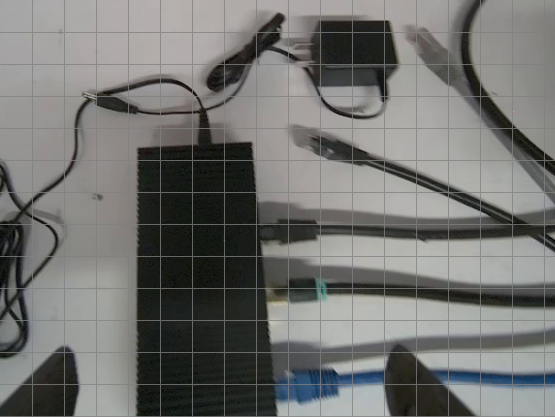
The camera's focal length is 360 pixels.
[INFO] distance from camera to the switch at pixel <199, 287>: 7.4 inches
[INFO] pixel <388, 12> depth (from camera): 10.8 inches
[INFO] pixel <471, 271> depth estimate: 9.7 inches
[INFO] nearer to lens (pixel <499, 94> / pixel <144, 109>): Pixel <144, 109>
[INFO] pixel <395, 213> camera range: 9.6 inches
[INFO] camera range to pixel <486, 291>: 9.7 inches
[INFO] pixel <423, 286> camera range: 9.2 inches
